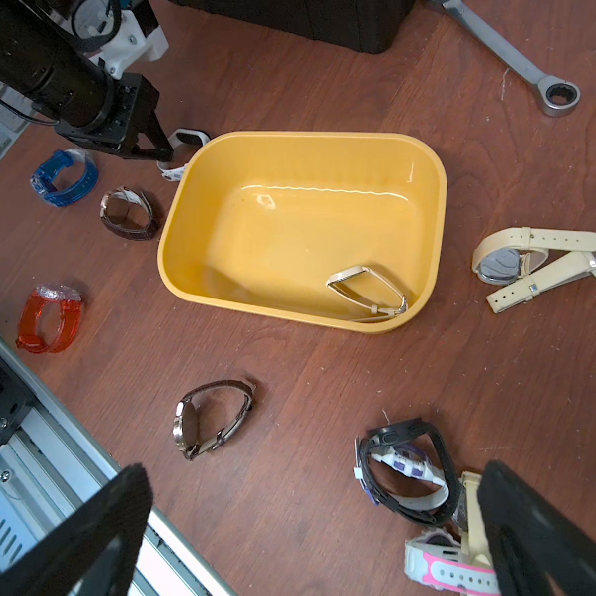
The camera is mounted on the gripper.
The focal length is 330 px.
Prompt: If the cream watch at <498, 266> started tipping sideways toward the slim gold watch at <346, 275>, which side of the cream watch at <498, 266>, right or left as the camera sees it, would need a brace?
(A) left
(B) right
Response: (A) left

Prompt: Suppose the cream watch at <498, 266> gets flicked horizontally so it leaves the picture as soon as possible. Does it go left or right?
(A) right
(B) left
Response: (A) right

